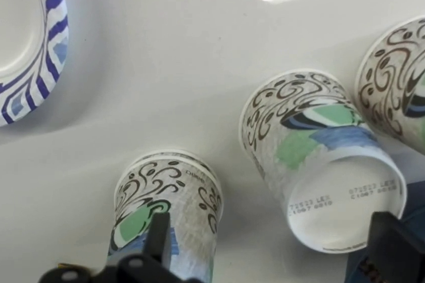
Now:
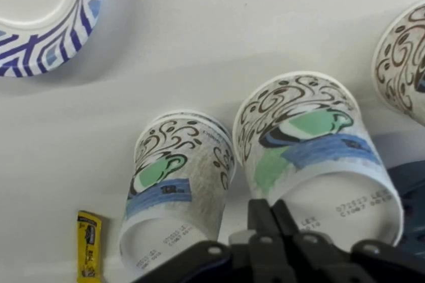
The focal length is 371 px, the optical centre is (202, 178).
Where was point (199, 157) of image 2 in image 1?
[183, 201]
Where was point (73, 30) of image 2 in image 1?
[38, 76]
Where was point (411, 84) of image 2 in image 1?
[399, 109]
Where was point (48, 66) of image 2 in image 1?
[14, 116]
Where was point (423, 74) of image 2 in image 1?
[411, 98]
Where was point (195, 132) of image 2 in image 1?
[177, 173]
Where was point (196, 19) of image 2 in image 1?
[169, 57]
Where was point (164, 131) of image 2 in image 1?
[145, 174]
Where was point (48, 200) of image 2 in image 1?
[25, 255]
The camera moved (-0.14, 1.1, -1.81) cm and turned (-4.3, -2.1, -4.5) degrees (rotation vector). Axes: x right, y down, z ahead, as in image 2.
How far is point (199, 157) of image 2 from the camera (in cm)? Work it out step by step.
Match in image 1: (183, 201)
Lens distortion: small
Corrected for the turn = (183, 201) rotated by (4.3, 2.1, 4.5) degrees = (196, 172)
Shift in y = 172 - 157 = 15 px
Pixels from centre = 172 - 178 = -6 px
Depth = (focal length * move down - pixels from centre * move ahead) / shift = (371 * 1.1 - (-6) * (-1.81)) / 15 = (408.1 - 10.86) / 15 = 397.24 / 15 = 26.5 cm
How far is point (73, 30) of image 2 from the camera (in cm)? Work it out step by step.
Match in image 1: (38, 76)
Lens distortion: small
Corrected for the turn = (38, 76) rotated by (4.3, 2.1, 4.5) degrees = (60, 35)
Shift in x = 60 - 73 = -13 px
Pixels from centre = 60 - 202 = -142 px
Depth = (focal length * move right - pixels from centre * move ahead) / shift = (371 * (-0.14) - (-142) * (-1.81)) / (-13) = (-51.94 - 257.02) / (-13) = -308.96 / (-13) = 23.8 cm
